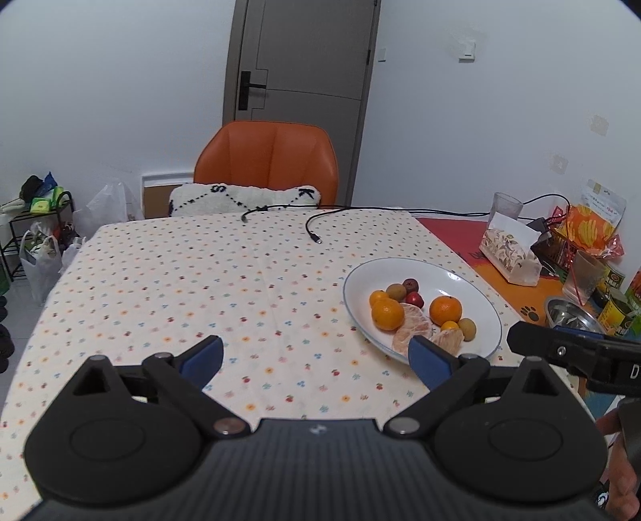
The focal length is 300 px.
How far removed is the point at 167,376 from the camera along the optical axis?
7.7cm

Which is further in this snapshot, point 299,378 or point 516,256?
point 516,256

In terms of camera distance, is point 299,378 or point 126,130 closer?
point 299,378

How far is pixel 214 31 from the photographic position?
1.183 metres

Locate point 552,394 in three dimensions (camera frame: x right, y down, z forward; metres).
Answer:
(0.072, 0.039, 0.063)

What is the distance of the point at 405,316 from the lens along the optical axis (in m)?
0.345

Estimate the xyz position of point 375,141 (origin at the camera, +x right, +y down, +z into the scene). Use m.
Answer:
(0.347, -0.759, 1.662)

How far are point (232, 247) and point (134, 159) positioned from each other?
1.456 m

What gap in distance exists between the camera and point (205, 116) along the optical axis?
1452 mm

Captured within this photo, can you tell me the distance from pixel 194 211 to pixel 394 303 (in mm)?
697

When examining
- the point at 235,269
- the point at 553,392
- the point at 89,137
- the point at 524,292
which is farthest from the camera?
the point at 89,137

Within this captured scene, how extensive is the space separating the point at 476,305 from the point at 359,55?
1.792 metres

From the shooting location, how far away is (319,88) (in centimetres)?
156.4

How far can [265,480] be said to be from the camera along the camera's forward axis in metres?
0.043

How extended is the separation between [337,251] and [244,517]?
0.473 metres

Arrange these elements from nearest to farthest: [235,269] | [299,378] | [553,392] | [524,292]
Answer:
[553,392], [299,378], [235,269], [524,292]

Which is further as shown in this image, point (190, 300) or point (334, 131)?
point (334, 131)

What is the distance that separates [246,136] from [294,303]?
75.7cm

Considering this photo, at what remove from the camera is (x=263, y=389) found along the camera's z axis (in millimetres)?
258

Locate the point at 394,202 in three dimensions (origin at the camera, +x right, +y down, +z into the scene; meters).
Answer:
(0.418, -0.353, 1.553)

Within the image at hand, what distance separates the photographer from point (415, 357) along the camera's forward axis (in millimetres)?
129

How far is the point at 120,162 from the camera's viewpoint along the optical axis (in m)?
1.389

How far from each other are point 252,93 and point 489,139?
1.265 metres
